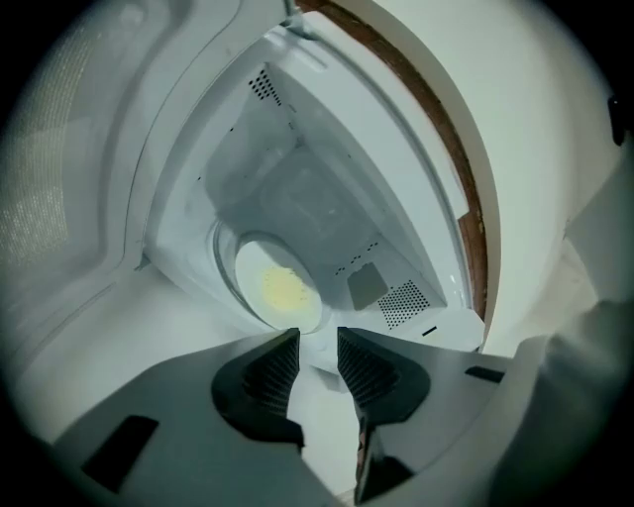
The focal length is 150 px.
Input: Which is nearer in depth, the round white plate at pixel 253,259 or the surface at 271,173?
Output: the round white plate at pixel 253,259
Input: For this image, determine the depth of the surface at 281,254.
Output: approximately 26.0 cm
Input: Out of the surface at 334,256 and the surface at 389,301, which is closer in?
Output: the surface at 389,301
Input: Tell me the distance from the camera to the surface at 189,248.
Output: approximately 13.7 cm
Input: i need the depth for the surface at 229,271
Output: approximately 16.0 cm
